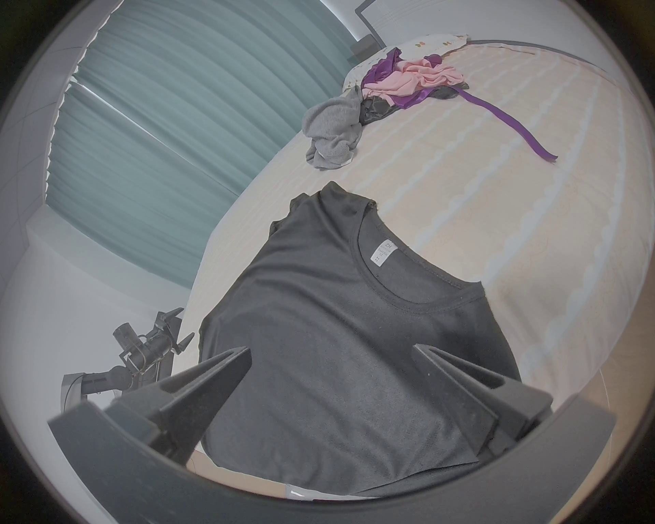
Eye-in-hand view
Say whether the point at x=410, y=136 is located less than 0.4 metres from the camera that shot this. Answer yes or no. yes
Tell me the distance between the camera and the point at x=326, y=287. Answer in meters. about 0.226 metres
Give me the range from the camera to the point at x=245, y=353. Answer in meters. about 0.085 metres
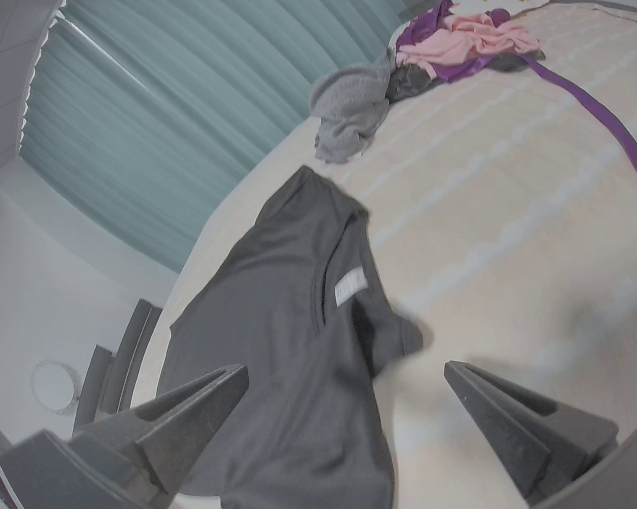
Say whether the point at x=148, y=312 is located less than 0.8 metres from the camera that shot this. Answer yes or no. no
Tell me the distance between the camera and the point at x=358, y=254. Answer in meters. about 0.191 metres
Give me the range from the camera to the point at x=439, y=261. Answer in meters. about 0.138 metres
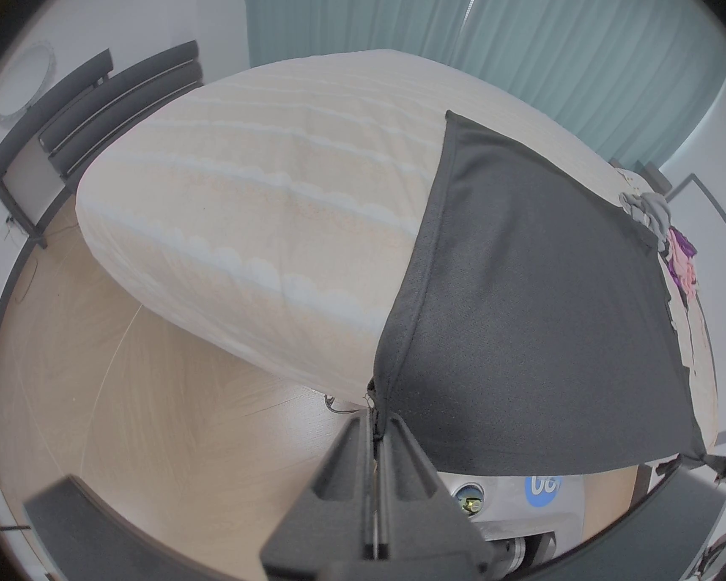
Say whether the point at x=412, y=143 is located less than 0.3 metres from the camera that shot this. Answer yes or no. yes
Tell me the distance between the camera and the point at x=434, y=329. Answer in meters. about 0.125 metres
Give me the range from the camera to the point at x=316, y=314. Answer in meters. about 0.131 metres
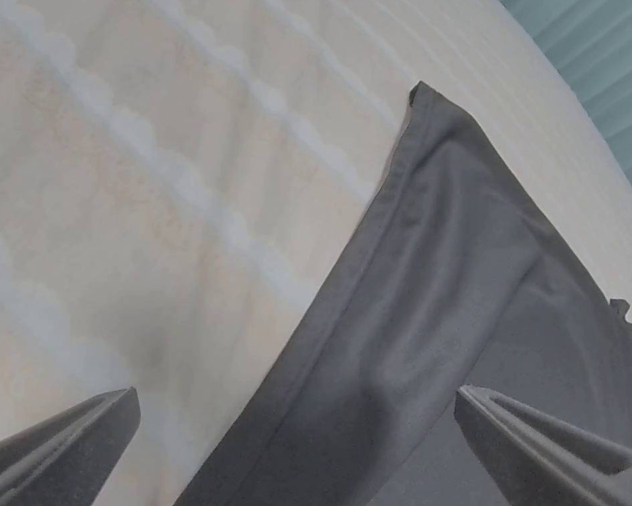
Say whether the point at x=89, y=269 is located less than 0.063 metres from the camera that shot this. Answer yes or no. no
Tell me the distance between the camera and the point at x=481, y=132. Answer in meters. about 0.276 metres
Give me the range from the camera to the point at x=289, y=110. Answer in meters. about 0.183 metres
